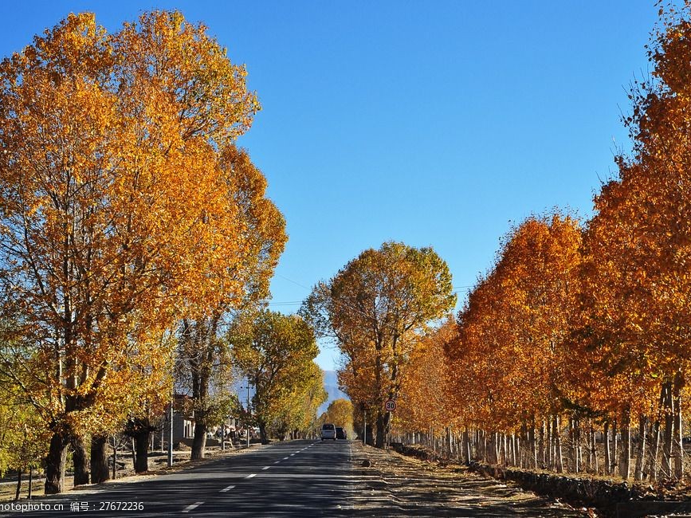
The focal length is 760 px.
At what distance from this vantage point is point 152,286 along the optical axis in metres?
21.3

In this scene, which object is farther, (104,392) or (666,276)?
(104,392)

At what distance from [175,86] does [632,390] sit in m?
17.6

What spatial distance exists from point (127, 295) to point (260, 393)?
55623mm

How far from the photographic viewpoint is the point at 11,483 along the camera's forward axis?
7260cm

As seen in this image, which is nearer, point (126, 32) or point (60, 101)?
point (60, 101)

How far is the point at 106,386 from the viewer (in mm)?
21624

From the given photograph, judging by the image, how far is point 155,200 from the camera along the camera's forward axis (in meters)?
21.5

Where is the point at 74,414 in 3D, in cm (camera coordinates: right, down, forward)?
(-754, 433, 2100)

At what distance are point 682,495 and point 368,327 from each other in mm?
43158

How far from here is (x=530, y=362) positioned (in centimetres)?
3033

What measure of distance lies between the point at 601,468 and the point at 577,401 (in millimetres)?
7228

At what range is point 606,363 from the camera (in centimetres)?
1947

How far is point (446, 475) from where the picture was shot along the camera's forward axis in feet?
106

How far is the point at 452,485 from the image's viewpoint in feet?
84.9

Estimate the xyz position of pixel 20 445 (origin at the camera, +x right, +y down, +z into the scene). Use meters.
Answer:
(-19.76, 11.36, 45.84)

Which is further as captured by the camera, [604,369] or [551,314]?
[551,314]

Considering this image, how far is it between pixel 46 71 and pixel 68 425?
1070 centimetres

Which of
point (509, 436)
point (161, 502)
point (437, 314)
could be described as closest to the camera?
point (161, 502)

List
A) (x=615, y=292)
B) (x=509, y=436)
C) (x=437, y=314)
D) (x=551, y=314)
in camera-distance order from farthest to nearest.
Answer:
(x=437, y=314) > (x=509, y=436) > (x=551, y=314) > (x=615, y=292)

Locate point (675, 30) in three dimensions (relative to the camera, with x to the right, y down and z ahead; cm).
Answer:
(736, -510, 1691)

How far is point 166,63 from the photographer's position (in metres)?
25.5

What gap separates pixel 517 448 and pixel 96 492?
98.9 ft
